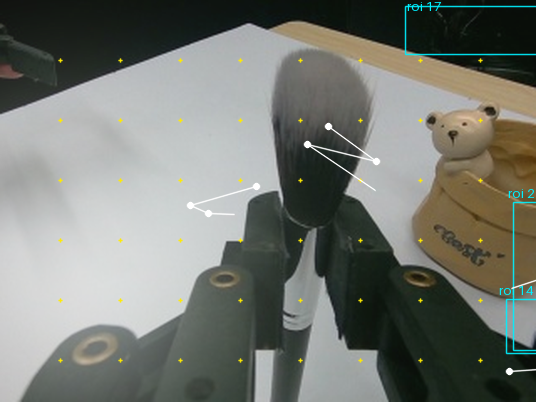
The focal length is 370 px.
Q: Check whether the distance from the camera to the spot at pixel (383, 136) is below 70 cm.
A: Yes.
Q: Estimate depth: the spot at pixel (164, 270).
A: Roughly 25.9 cm.
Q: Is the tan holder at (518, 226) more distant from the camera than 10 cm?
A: Yes.
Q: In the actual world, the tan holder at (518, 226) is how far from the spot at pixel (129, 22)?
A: Roughly 108.8 cm.
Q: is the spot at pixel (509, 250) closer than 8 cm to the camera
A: No.
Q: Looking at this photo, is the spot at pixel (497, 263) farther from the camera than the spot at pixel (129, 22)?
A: No.
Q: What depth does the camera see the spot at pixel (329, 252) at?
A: Roughly 8.8 cm.
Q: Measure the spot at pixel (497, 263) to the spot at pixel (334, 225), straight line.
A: Roughly 15.5 cm.
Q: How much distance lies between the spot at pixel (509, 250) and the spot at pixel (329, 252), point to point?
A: Roughly 14.4 cm.
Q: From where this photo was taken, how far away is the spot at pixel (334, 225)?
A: Roughly 8.4 cm.
